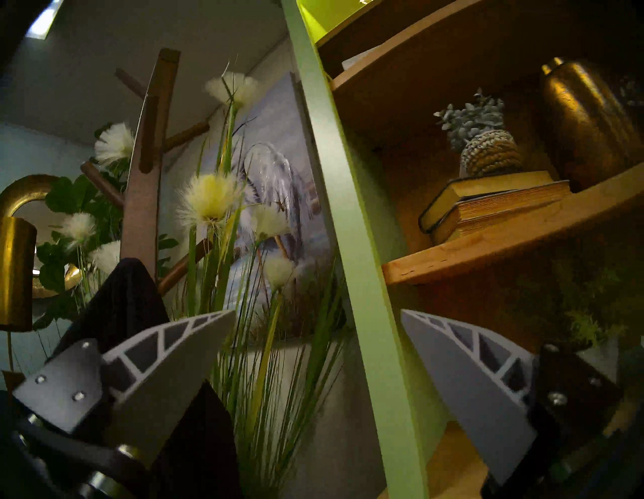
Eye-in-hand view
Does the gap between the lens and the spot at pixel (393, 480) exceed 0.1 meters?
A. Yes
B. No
A
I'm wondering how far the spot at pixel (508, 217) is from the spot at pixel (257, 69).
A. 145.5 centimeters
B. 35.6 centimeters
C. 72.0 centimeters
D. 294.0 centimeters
A
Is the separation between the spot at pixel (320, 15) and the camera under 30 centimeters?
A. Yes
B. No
B
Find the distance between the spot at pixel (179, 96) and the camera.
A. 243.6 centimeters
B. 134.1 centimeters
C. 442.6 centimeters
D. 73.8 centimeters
B
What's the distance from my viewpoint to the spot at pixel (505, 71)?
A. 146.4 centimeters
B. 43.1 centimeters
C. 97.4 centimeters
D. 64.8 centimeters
B
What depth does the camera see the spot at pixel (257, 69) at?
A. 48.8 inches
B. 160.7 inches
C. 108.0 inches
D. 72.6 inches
A
